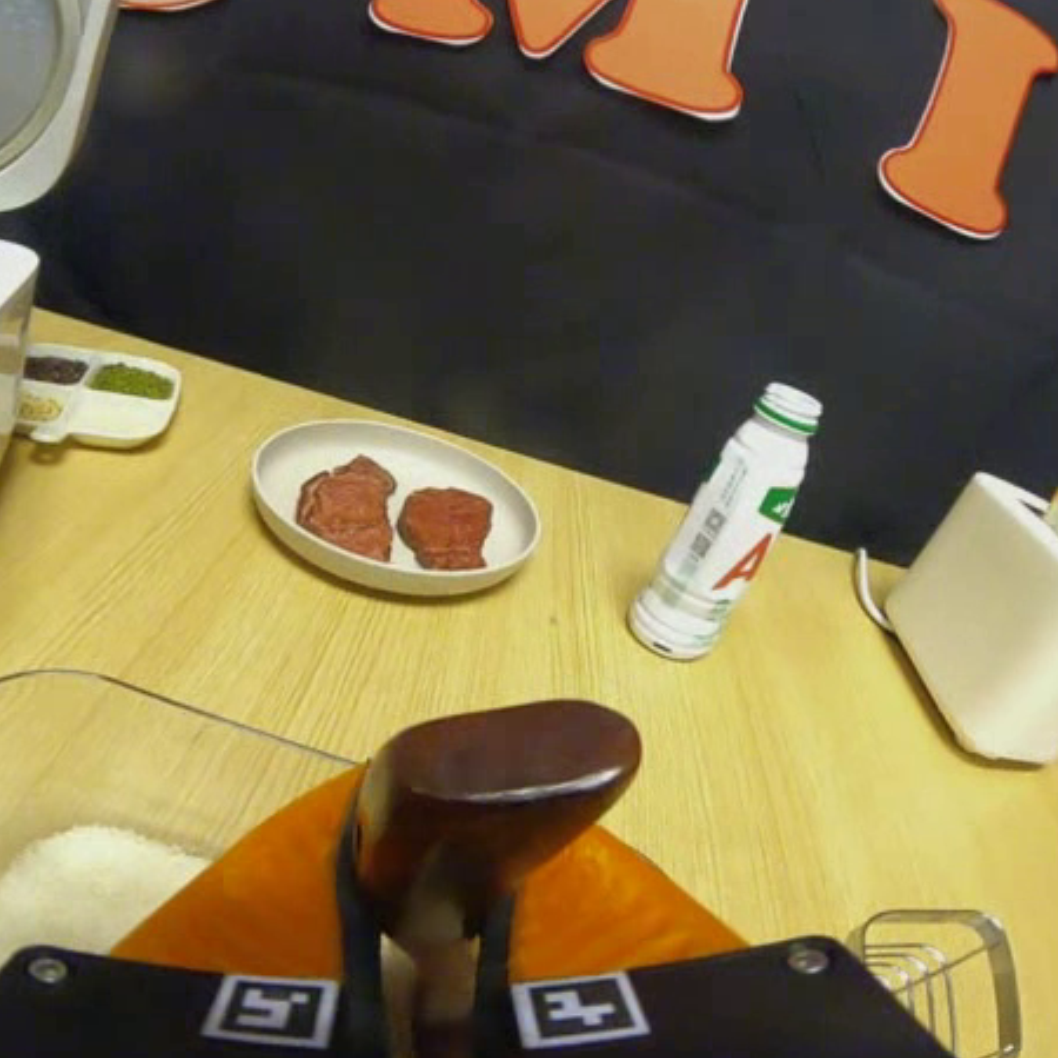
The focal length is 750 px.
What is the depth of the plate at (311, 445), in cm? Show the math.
Real size ≈ 21.2 cm
Edge pixels: (251, 462), (530, 555)
Size in the image = √((530 - 251)² + (555 - 462)²) = 294 px
Depth = focal length · real size / size in the image = 750 · 21.2 / 294 = 54.1 cm
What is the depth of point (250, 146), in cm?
70.9
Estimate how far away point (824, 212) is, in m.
0.636
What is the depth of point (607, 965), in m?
0.070
